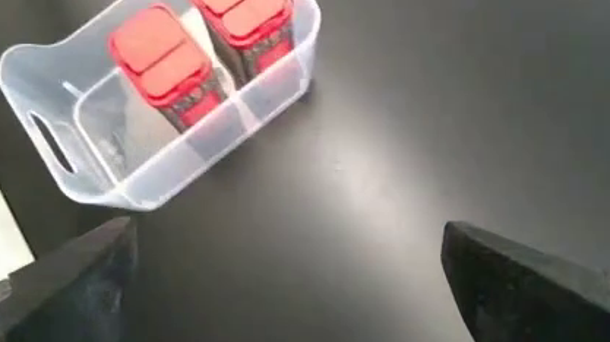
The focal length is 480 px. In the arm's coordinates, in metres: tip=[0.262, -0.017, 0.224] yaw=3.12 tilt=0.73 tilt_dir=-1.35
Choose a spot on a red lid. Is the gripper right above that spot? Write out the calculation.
Red lid: at (243, 2)
Where the gripper would land: (334, 295)
Offset right in the picture ≈ -0.043 m
Offset up in the picture ≈ 0.169 m
Picture right, in the arm's axes = (cos(yaw), sin(yaw)) = (cos(3.12), sin(3.12)) = (-1.000, 0.022)
Picture up, in the arm's axes = (-sin(yaw), cos(yaw)) = (-0.022, -1.000)
Move = offset right × picture right + offset up × picture up = -0.043 × (-1.000, 0.022) + 0.169 × (-0.022, -1.000) = (0.039, -0.170) m
Goal = tip + move = (0.262, -0.017) + (0.039, -0.170) = (0.301, -0.187) m
Distance to move = √(0.039² + (-0.170)²) = 0.174 m
Lined up (within 0.02 m)? 0.174 ≥ 0.02, so no
